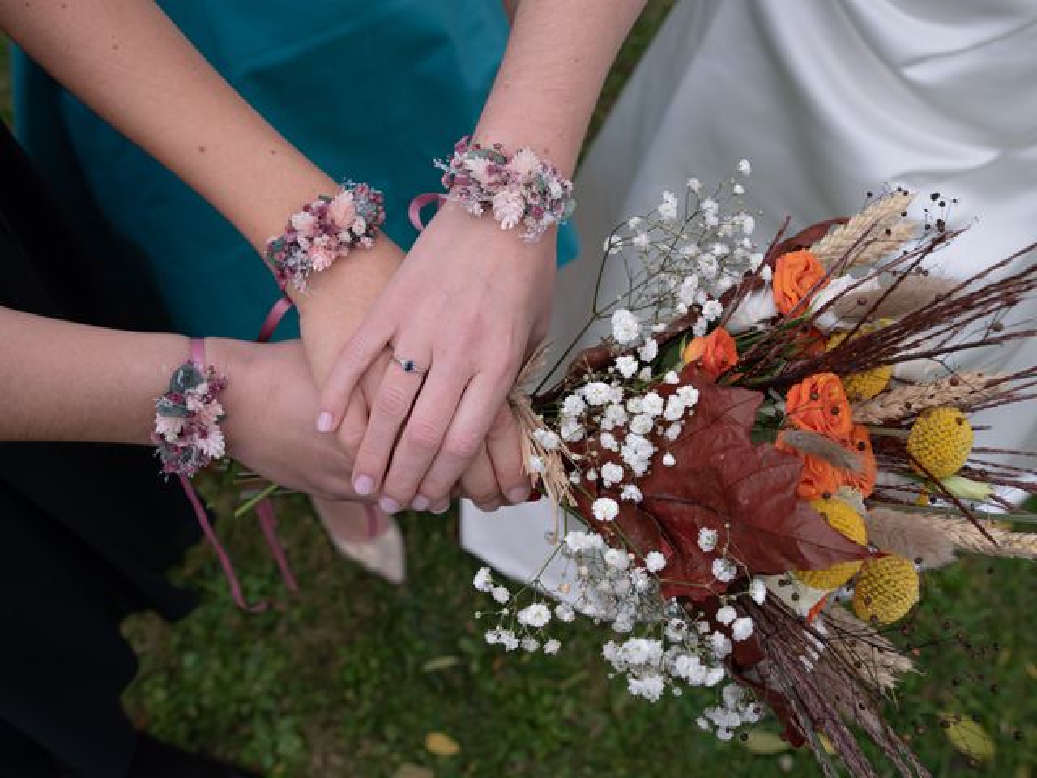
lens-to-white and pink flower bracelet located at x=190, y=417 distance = 0.638 m
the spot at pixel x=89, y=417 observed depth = 0.640 m
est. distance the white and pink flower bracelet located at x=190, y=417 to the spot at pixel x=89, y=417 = 0.055 m
